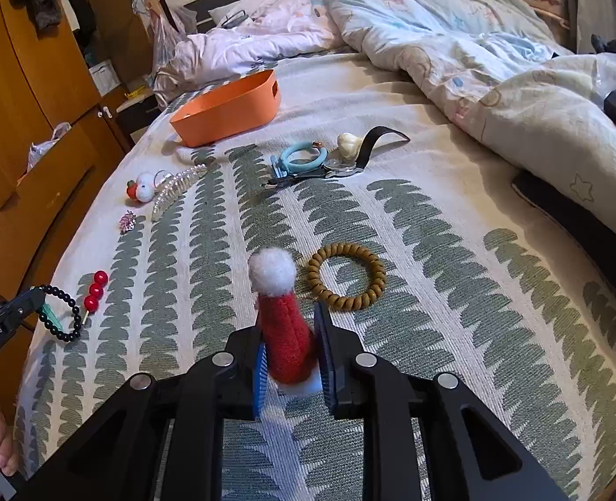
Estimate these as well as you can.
(1) Locate a small red Santa hat and estimate the distance from the camera (m).
Solution: [285, 332], 0.094 m
(2) Depth of the surface at [362, 122] from the viewer?
Solution: Approx. 0.340 m
(3) The surface at [393, 267] is it farther from camera than the orange basket at [230, 110]?
Solution: No
(4) How far do you reckon the surface at [520, 244] is from the surface at [407, 36]?
Solution: Approx. 0.644 m
